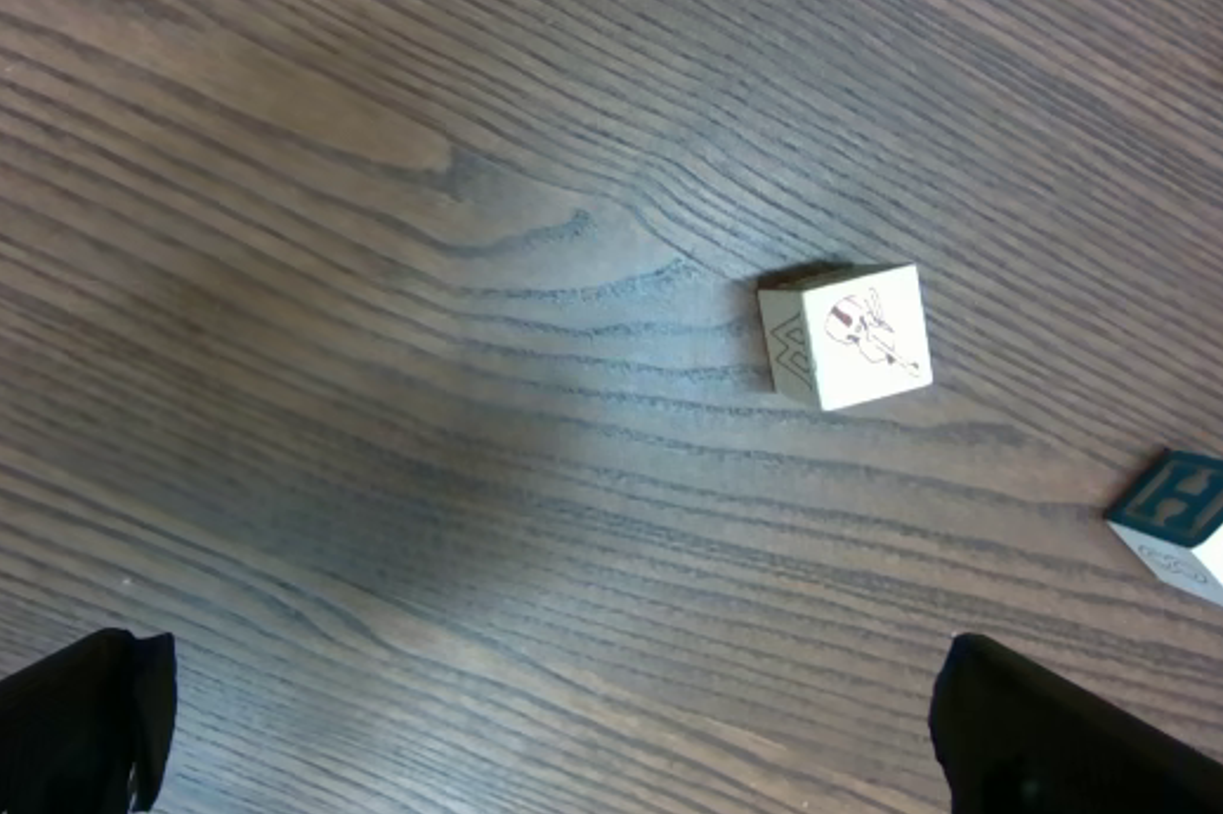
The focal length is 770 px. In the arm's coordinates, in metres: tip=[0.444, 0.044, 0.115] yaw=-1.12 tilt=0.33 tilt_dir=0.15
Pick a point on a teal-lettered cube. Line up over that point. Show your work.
Teal-lettered cube: pixel (1195, 513)
Spot straight below the gripper: (477, 465)
Offset right in the image ~ 0.203 m
Offset up in the image ~ -0.012 m
Image right, in the arm's axes = (cos(yaw), sin(yaw)) = (cos(-1.12), sin(-1.12)) = (0.436, -0.900)
Image up, in the arm's axes = (-sin(yaw), cos(yaw)) = (0.900, 0.436)
Move = offset right * image right + offset up * image up = 0.203 * (0.436, -0.900) + (-0.012) * (0.900, 0.436) = (0.078, -0.188) m
Target = tip + move = (0.444, 0.044) + (0.078, -0.188) = (0.522, -0.144) m
Length of the move = sqrt(0.078**2 + (-0.188)**2) = 0.204 m
Lined up to begin with (within 0.02 m)? 0.204 >= 0.02, so no
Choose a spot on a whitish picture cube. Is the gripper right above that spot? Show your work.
Whitish picture cube: pixel (844, 317)
Spot straight below the gripper: (477, 465)
Offset right in the image ~ 0.088 m
Offset up in the image ~ 0.043 m
Image right, in the arm's axes = (cos(yaw), sin(yaw)) = (cos(-1.12), sin(-1.12)) = (0.436, -0.900)
Image up, in the arm's axes = (-sin(yaw), cos(yaw)) = (0.900, 0.436)
Move = offset right * image right + offset up * image up = 0.088 * (0.436, -0.900) + 0.043 * (0.900, 0.436) = (0.077, -0.060) m
Target = tip + move = (0.444, 0.044) + (0.077, -0.060) = (0.521, -0.016) m
Length of the move = sqrt(0.077**2 + (-0.060)**2) = 0.098 m
Lined up (within 0.02 m)? 0.098 >= 0.02, so no
